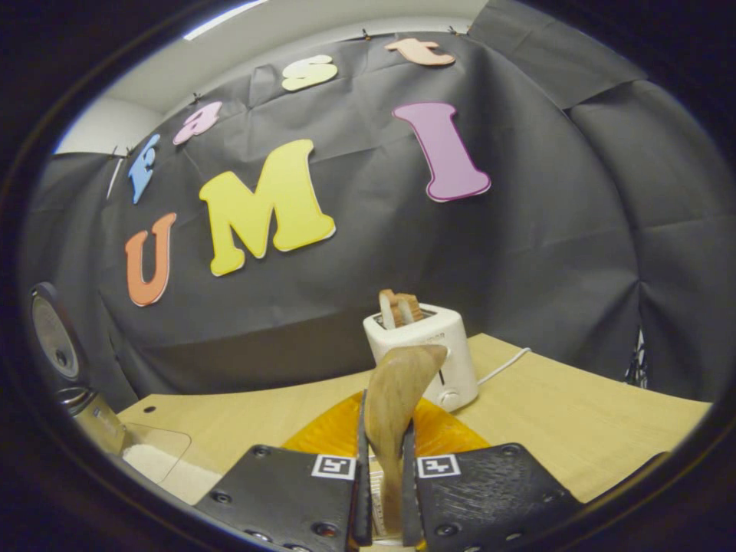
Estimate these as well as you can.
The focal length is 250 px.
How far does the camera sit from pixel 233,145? 60.3 centimeters.
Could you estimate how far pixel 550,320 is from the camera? 51.7 centimeters.
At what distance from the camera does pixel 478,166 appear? 51.6 centimeters.
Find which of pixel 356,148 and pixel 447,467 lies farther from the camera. Pixel 356,148.
